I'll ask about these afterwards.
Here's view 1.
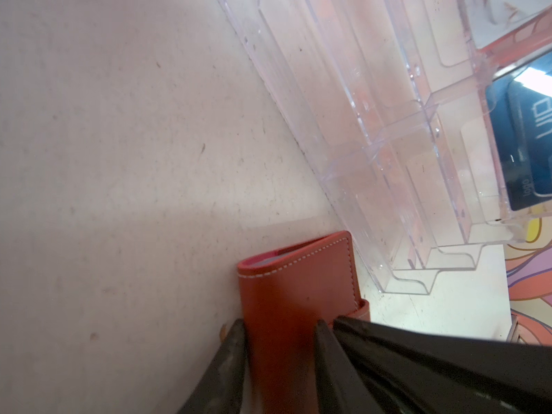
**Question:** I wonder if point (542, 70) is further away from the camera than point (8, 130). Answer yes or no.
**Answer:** Yes.

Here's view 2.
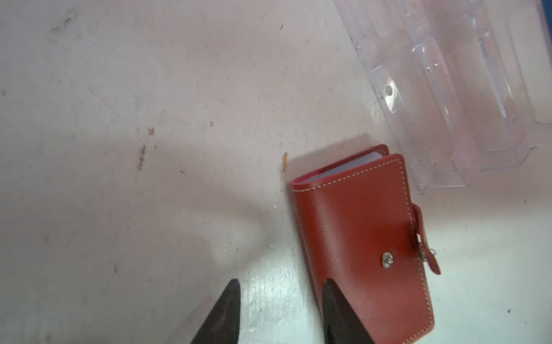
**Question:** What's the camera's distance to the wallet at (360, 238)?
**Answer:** Approximately 4.9 in.

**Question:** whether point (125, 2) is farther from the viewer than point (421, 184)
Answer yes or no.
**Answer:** No.

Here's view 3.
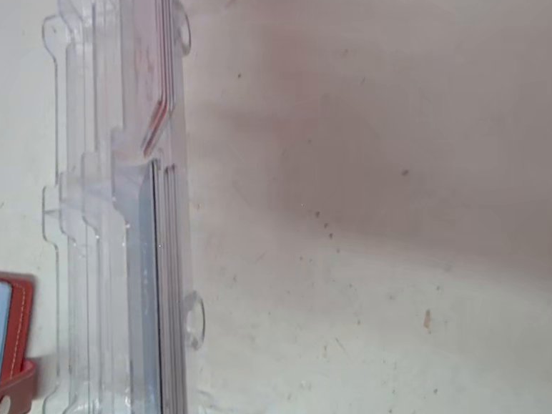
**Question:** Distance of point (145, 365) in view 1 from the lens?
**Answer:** Approximately 3.0 in.

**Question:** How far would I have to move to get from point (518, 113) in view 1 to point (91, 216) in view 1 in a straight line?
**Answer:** Approximately 8.1 in.

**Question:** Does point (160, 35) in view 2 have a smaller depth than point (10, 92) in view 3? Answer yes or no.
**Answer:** Yes.

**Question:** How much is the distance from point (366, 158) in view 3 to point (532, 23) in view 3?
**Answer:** Approximately 3.5 in.

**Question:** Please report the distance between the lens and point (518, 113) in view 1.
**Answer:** Approximately 5.0 in.

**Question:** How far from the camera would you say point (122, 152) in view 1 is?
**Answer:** Approximately 3.0 in.

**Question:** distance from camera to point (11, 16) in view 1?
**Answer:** Approximately 2.5 in.

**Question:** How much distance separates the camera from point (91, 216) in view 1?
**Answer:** Approximately 2.8 in.

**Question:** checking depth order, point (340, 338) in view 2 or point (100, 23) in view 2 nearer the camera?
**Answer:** Point (340, 338) in view 2.

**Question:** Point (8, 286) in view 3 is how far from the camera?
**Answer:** Approximately 10.0 in.

